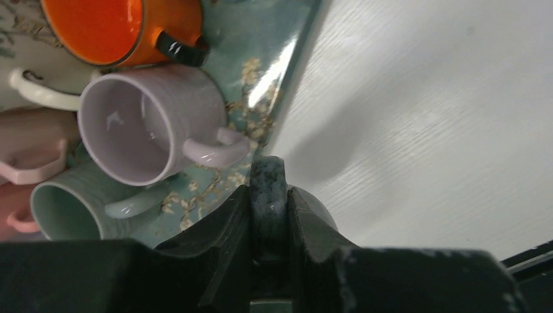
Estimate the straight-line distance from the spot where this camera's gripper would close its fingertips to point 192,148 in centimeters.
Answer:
10.0

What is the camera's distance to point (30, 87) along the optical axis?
21.8 cm

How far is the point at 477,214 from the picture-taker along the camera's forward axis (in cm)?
26.0

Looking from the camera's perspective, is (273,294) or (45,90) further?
(45,90)

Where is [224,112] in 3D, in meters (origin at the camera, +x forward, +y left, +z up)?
(0.278, 0.055, 0.046)

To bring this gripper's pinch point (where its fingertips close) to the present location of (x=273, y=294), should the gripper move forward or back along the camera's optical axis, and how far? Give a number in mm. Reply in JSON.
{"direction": "back", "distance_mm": 29}

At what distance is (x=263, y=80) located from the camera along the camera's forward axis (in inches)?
10.48

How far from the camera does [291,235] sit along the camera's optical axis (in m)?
0.110

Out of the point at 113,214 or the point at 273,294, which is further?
the point at 113,214

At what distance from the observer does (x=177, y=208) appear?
349 mm

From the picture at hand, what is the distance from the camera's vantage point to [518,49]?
0.211m

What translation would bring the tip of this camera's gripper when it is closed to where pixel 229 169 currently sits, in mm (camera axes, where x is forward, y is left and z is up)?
(159, 50, 6)

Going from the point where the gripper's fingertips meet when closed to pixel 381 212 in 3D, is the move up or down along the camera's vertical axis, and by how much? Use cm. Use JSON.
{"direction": "down", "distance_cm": 3.7}

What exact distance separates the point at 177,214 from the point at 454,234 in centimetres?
30.8

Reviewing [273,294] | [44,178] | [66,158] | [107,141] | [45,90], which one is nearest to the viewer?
[273,294]

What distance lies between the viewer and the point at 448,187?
259mm

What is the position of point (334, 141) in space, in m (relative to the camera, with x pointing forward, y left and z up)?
(0.273, -0.053, 0.017)

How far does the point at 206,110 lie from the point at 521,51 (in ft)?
0.828

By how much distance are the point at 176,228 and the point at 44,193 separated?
5.60 inches

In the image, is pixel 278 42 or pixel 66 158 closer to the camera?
pixel 278 42

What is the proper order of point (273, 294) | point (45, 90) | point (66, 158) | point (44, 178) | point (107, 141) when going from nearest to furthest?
point (273, 294), point (45, 90), point (107, 141), point (44, 178), point (66, 158)

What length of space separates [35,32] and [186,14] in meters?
0.130

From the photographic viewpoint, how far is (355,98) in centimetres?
25.4

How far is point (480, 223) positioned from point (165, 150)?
325 mm

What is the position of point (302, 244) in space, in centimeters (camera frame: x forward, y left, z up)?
(7.6, -0.6, -2.3)

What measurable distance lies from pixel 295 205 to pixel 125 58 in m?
0.172

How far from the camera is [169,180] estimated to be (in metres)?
0.336
